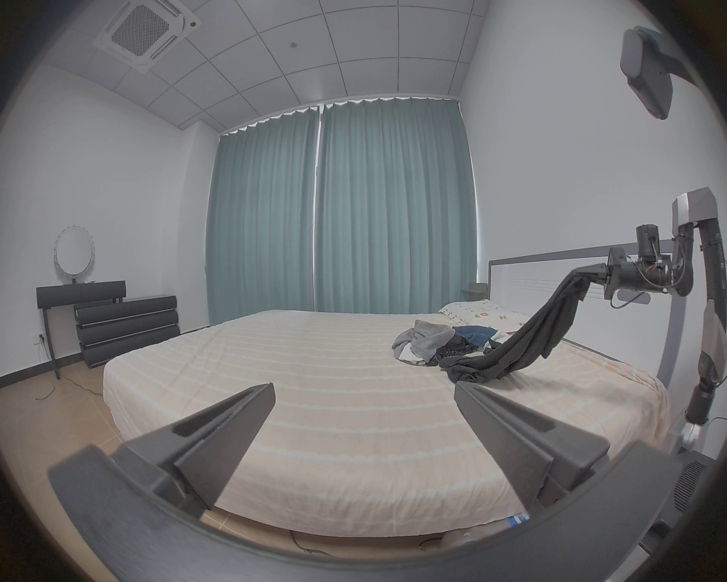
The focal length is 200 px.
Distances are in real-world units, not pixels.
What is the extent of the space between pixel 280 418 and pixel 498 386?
0.596 meters

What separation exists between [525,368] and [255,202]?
108.47 inches

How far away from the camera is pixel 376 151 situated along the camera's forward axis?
1.851m

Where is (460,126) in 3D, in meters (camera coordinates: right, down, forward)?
(1.123, -1.884, 1.688)

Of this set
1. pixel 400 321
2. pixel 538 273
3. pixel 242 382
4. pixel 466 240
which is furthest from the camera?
pixel 466 240

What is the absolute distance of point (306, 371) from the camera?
622mm

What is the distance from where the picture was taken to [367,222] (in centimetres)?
193.3

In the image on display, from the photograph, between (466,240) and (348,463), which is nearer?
(348,463)

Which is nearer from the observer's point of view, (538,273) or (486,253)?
(538,273)

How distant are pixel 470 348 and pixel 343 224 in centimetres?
166.5

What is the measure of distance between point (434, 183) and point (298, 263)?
1667 mm

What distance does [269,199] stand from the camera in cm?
204.3

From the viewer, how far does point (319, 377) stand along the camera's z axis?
585 millimetres

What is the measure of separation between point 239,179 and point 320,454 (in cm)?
291.4

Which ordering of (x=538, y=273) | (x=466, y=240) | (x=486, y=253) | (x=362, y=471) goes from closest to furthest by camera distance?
(x=362, y=471), (x=538, y=273), (x=486, y=253), (x=466, y=240)

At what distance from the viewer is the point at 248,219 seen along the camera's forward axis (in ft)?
6.864

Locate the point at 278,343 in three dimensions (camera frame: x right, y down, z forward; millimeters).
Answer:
(-402, 250, 880)

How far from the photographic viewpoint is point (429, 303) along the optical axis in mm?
1932

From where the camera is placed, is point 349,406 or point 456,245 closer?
point 349,406

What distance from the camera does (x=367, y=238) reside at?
1947mm

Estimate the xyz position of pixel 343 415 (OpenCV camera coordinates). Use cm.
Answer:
(-4.5, 29.0, 41.0)

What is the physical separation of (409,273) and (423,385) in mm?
1488

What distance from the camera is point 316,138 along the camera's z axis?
1.918 metres
